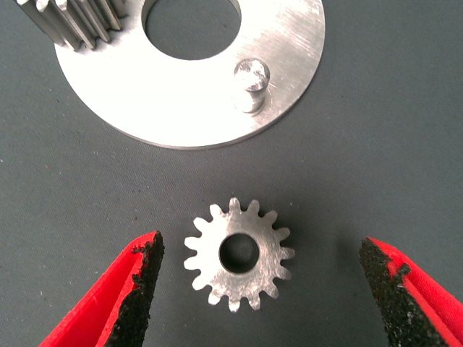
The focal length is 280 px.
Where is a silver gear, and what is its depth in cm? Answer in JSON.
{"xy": [227, 283], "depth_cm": 10.2}
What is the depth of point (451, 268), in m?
0.129
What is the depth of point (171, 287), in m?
0.123
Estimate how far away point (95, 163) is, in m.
0.132
